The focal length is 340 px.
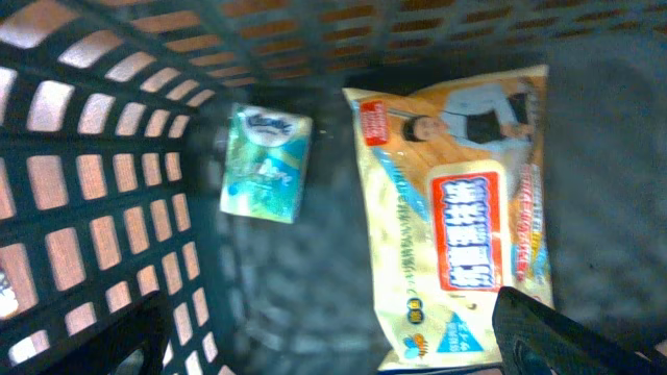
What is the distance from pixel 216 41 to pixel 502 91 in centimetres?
17.2

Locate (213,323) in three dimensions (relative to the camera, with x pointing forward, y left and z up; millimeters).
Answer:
(254, 92, -102)

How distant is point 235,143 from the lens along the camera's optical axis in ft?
0.737

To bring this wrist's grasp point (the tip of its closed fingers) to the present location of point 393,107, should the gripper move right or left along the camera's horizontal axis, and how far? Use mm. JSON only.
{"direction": "right", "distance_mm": 38}

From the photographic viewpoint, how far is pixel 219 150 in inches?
9.83

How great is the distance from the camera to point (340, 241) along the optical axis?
0.260m

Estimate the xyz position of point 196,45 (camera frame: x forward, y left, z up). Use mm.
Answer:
(154, 63, 66)

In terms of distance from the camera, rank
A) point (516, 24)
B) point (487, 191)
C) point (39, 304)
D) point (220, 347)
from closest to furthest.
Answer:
1. point (39, 304)
2. point (516, 24)
3. point (487, 191)
4. point (220, 347)

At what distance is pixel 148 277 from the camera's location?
0.194 meters

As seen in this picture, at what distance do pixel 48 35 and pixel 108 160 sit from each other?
7.1cm

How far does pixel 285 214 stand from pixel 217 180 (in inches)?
2.47

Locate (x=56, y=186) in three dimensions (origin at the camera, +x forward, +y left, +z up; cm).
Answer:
(14.3, 11.9, 0.1)

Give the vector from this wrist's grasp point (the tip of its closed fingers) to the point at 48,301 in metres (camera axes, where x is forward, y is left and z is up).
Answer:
(0.040, 0.115, -0.012)

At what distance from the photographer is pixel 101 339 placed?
68mm

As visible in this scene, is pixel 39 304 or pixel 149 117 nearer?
pixel 39 304

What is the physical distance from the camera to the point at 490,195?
0.712ft

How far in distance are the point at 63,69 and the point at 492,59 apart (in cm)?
24.5

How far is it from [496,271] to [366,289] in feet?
0.313

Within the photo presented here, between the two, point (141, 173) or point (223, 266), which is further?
point (223, 266)

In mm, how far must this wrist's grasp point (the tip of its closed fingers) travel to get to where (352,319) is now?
187

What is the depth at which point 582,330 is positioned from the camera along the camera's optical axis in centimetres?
6.8

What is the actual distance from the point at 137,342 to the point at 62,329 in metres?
0.093

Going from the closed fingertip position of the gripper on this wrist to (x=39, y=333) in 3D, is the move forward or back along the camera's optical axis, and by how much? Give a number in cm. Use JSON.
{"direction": "forward", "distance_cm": 3.5}

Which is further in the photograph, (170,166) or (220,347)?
(220,347)

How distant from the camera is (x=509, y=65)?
236 millimetres

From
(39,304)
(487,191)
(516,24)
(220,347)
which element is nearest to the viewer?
(39,304)

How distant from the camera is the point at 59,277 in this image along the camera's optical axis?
0.141 metres
